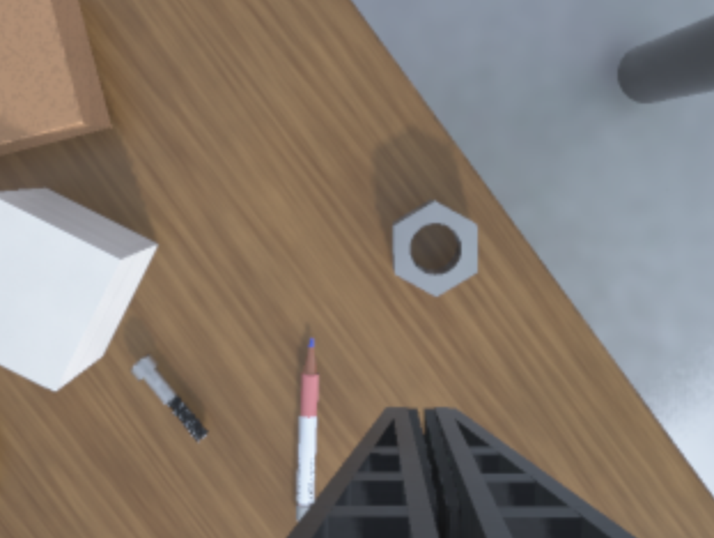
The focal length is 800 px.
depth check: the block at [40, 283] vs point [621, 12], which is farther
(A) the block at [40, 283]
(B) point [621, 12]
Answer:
B
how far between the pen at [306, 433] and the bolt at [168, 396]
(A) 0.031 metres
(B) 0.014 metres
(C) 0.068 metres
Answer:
C
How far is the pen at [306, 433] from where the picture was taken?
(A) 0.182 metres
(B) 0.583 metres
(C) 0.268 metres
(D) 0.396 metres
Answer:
D
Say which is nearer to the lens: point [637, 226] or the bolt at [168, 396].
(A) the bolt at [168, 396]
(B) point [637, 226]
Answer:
A
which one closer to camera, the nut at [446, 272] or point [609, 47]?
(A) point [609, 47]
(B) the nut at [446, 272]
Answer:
B
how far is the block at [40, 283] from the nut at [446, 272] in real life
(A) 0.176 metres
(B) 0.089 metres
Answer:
A
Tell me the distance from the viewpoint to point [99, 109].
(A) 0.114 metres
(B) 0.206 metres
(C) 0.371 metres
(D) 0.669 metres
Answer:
C
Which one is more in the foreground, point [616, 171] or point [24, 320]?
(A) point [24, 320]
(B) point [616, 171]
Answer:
A
